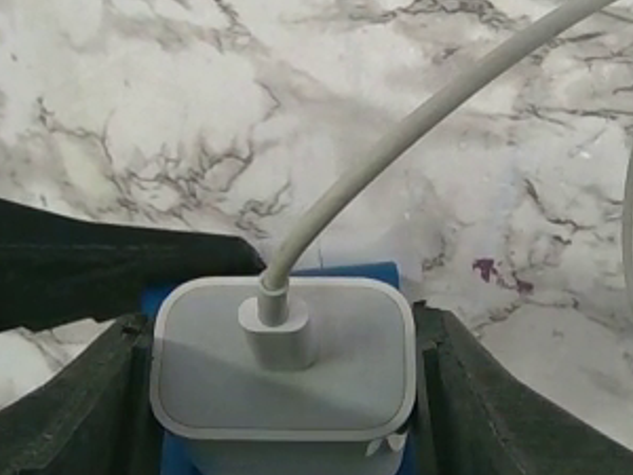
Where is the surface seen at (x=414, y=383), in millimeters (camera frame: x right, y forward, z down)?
(15, 128, 23)

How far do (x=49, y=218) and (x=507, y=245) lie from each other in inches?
7.56

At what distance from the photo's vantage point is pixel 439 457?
0.371ft

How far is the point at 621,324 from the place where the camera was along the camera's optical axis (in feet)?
0.973

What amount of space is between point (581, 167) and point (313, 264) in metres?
0.121

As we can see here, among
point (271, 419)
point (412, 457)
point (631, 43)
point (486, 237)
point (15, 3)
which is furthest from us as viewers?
point (15, 3)

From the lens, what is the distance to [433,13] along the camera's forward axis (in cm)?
32.7

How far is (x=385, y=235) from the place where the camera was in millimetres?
345

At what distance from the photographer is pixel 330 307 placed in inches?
5.25

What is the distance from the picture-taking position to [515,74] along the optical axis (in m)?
0.311

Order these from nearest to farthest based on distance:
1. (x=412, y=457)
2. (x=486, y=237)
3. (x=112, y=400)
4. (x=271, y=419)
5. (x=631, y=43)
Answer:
(x=112, y=400)
(x=271, y=419)
(x=412, y=457)
(x=631, y=43)
(x=486, y=237)

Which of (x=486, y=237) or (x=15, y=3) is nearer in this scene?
(x=486, y=237)

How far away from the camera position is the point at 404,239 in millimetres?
340

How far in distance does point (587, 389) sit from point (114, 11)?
289 millimetres

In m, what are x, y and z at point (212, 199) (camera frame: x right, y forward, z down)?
(-0.049, 0.393, -0.018)

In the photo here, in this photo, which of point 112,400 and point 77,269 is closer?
point 112,400

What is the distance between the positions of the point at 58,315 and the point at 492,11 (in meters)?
0.203

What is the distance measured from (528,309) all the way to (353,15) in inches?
5.55

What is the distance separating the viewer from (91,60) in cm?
43.0

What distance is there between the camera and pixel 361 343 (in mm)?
131

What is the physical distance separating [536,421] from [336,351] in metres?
0.046

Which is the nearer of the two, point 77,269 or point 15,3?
point 77,269

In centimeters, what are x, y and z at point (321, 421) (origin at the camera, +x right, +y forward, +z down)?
(0.1, 12.8, 2.8)
